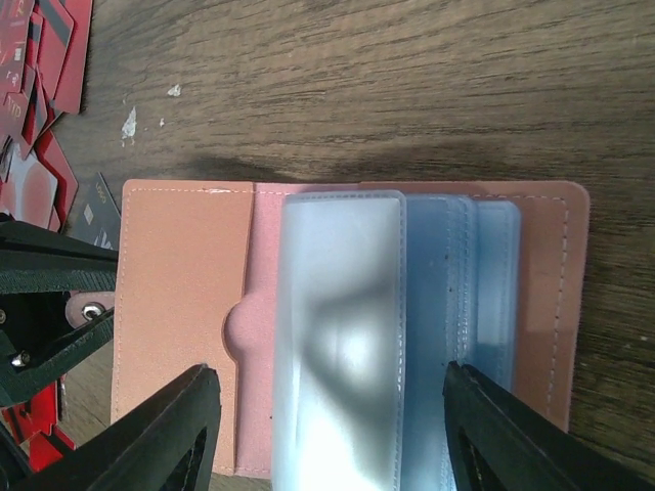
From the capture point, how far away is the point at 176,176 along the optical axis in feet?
0.603

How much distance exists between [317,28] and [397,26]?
0.031m

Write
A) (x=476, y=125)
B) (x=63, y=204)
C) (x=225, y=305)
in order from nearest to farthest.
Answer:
1. (x=476, y=125)
2. (x=225, y=305)
3. (x=63, y=204)

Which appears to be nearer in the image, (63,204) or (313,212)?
(313,212)

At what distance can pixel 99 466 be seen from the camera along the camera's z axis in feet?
0.178

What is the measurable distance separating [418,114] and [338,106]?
0.028 metres

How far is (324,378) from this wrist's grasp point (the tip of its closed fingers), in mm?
5

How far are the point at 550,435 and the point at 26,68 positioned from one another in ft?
1.209

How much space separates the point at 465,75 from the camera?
0.340ft

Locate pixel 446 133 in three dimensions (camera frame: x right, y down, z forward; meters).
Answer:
(0.033, -0.030, 0.107)

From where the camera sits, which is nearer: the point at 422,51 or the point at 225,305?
the point at 422,51

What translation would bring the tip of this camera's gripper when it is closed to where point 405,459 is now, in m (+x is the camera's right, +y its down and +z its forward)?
(0.018, 0.017, 0.000)

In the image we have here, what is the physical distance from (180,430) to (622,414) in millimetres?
93

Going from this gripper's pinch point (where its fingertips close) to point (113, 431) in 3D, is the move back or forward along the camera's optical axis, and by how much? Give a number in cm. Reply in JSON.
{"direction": "back", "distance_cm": 3.2}

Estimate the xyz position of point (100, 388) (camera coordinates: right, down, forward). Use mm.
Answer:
(-135, 86, 238)

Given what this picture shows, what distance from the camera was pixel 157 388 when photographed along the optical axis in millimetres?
132

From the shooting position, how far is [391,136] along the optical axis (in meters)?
0.117

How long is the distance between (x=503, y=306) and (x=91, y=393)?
0.836 ft

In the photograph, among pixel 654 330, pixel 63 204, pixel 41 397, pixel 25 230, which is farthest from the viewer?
pixel 41 397

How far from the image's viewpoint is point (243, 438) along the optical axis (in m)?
0.128

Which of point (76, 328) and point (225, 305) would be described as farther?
point (76, 328)

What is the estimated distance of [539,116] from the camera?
0.094 m

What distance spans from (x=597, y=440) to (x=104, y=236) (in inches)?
9.41

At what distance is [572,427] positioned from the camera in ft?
0.299

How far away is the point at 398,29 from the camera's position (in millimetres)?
115

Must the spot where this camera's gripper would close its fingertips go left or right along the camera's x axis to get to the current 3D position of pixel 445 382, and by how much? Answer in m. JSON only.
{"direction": "right", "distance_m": 0.027}

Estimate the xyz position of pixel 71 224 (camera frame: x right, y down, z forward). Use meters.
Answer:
(-0.166, -0.014, 0.257)
